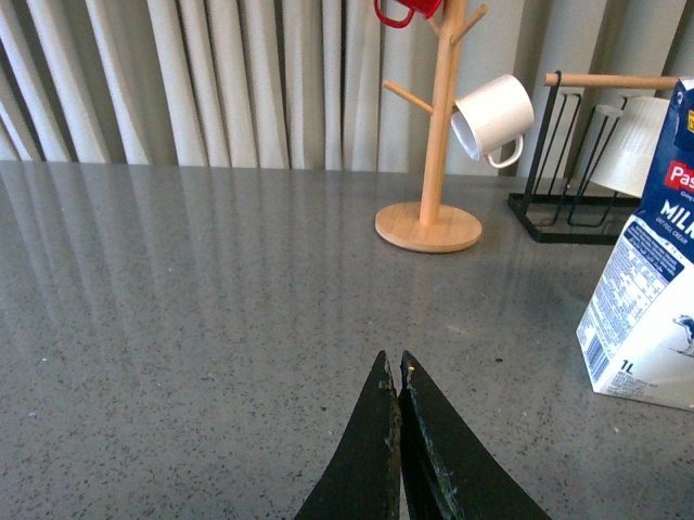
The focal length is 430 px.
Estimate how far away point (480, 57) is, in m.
0.635
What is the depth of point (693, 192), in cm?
24.5
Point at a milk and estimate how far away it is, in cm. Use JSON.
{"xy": [650, 294], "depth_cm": 26.4}
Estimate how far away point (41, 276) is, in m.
0.411
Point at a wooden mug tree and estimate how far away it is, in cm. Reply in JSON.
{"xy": [433, 142], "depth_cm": 46.8}
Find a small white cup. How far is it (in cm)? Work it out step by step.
Location: (493, 114)
Opposite edges: (460, 143), (531, 106)
Size in pixels = √((531 - 460)² + (143 - 106)²) = 80 px
Physical size ≈ 8.4 cm
Distance = focal length × physical size / size in pixels = 430 × 8.4 / 80 = 45.1 cm
